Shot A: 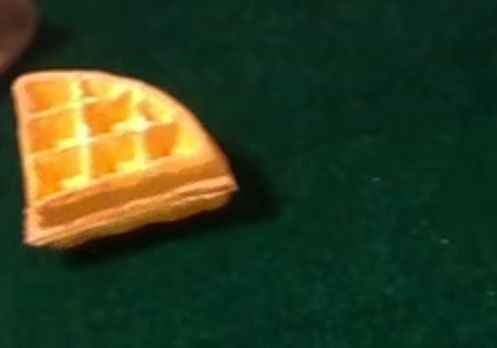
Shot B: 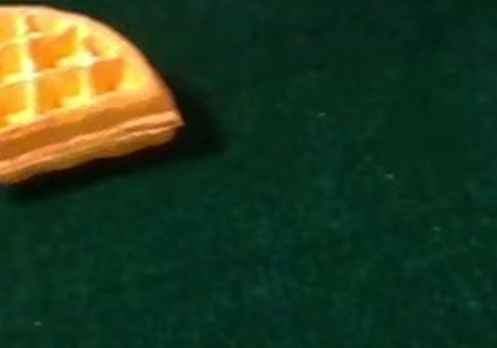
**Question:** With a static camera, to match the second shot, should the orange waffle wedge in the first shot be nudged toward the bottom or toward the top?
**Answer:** toward the top

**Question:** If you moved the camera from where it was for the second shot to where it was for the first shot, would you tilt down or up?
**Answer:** up

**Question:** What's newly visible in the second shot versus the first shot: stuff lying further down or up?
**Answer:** down

